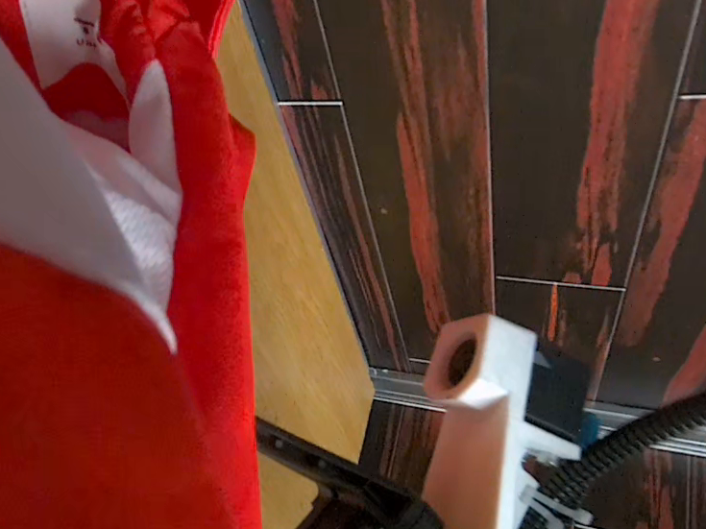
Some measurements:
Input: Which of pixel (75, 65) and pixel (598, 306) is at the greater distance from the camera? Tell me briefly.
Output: Of pixel (75, 65) and pixel (598, 306), the one with the larger depth is pixel (598, 306).
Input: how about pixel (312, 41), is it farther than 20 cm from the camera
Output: yes
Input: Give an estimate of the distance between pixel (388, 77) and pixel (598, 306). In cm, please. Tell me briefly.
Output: Measured in 3D, the distance from pixel (388, 77) to pixel (598, 306) is 33.2 cm.
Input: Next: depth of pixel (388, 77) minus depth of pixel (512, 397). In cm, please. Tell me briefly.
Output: Measured from the camera, pixel (388, 77) sits behind pixel (512, 397) by 29.0 cm.
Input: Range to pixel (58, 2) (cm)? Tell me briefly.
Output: Relative to the camera, pixel (58, 2) sits at a depth of 22.4 cm.
